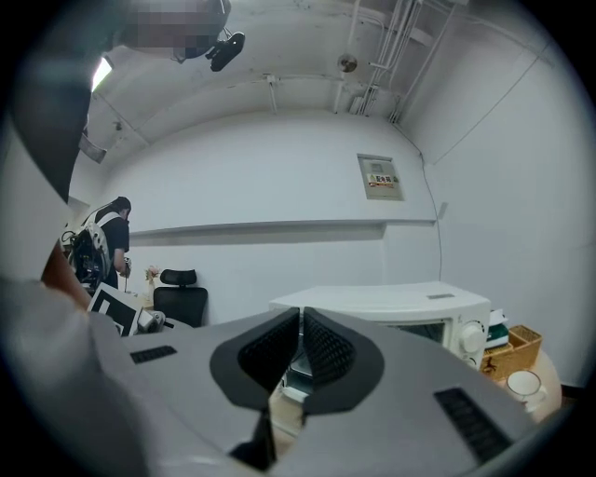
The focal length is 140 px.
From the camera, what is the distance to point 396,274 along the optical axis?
1133 millimetres

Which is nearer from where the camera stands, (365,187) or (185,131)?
(365,187)

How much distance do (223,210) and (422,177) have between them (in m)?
2.20

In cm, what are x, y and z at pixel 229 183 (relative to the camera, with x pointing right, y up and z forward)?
(-68.5, 53.8, 123.8)

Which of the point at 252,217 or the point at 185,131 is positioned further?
the point at 185,131

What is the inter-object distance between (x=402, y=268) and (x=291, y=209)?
116.5cm

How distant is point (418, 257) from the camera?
45.12 inches

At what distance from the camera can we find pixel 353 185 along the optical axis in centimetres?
123.6

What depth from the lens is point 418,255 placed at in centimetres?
115.0

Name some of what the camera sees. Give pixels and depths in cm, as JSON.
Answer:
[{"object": "oven", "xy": [392, 303], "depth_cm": 21.8}]

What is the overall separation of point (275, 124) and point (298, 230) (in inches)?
52.71

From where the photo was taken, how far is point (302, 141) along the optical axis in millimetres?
1344

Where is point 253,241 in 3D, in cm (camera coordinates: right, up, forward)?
(-43.1, -2.5, 128.0)

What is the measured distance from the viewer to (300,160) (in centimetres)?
128.6

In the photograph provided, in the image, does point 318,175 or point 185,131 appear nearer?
point 318,175

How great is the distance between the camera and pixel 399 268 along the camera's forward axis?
1140mm

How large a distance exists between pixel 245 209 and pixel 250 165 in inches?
19.21

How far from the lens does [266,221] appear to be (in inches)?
45.65
